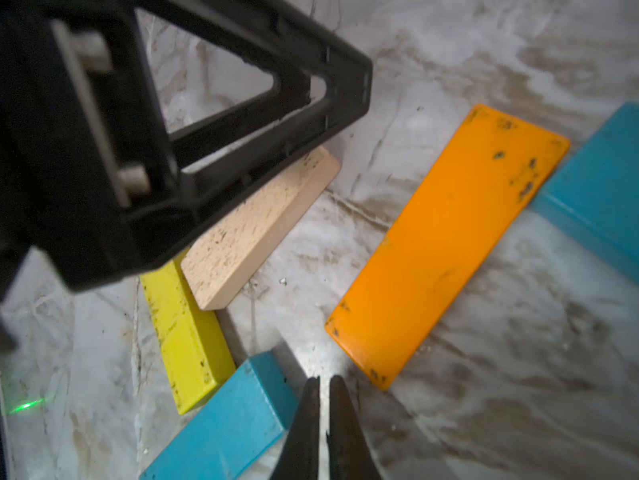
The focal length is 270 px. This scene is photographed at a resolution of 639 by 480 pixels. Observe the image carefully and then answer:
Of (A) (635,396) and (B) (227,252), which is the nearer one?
(A) (635,396)

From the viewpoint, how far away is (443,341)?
91 mm

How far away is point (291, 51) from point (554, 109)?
0.084m

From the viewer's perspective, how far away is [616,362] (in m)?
0.071

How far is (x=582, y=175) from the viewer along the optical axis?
6.8 cm

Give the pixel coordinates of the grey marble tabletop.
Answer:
(528,374)

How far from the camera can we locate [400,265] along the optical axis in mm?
87

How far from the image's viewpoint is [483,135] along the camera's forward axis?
0.080 m

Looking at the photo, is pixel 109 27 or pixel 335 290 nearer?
pixel 109 27

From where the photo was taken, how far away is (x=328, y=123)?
0.082 m

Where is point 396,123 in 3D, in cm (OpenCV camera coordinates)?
(3.2, -4.5, 10.9)

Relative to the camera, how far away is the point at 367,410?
0.327 feet

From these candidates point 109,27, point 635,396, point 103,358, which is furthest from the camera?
point 103,358

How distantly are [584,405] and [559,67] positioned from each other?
3.76 inches

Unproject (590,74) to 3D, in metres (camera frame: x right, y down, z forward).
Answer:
(0.084, -0.048, 0.081)

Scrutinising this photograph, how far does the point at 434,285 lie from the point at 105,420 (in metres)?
0.218

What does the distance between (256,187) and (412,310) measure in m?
0.058

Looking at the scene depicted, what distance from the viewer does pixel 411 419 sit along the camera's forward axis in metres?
0.092
